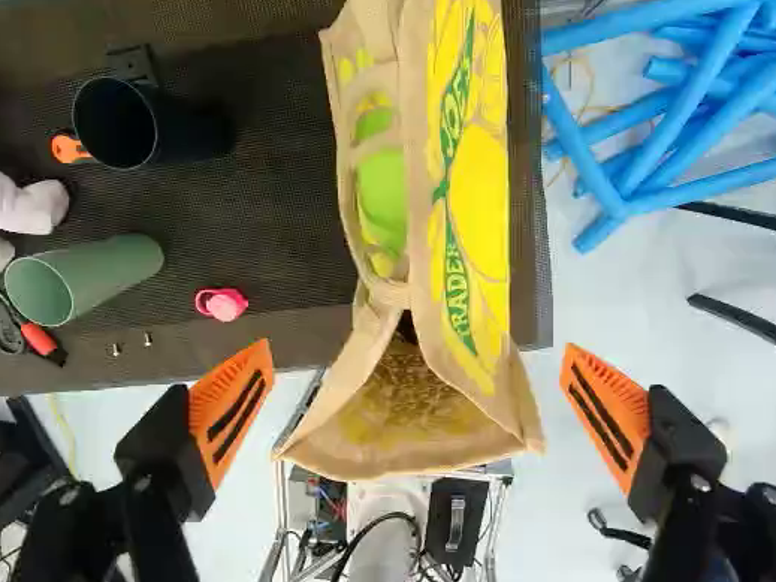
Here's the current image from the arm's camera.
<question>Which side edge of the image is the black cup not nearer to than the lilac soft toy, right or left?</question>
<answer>left</answer>
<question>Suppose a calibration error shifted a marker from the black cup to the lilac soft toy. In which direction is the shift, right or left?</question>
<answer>left</answer>
